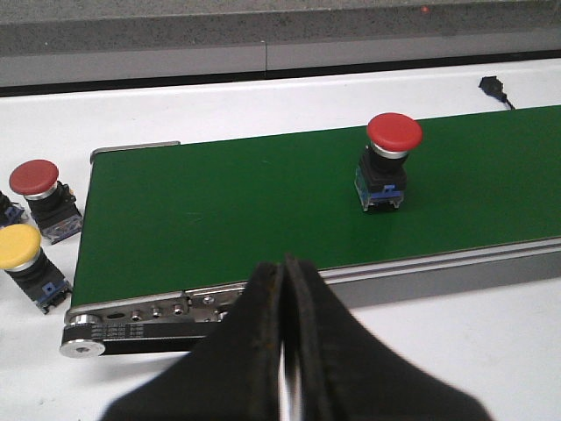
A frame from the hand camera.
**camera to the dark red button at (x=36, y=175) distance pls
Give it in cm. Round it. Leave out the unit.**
36

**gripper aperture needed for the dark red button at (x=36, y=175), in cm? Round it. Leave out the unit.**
4

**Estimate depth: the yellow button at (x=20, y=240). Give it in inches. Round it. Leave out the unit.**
13

